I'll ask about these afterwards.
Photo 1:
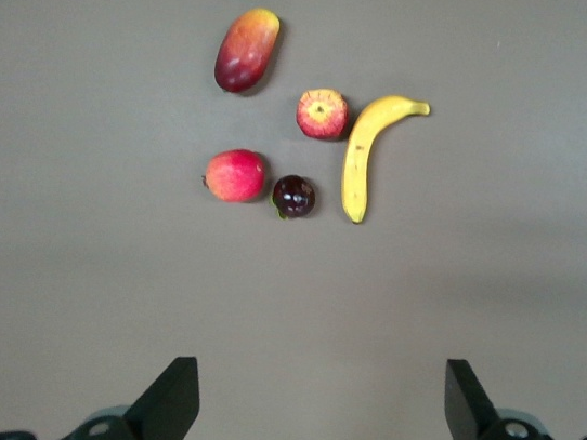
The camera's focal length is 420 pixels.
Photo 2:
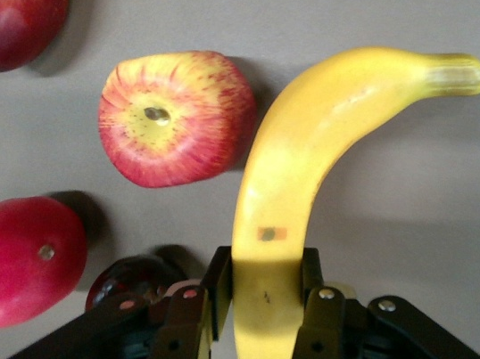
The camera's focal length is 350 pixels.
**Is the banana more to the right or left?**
right

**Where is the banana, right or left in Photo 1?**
right

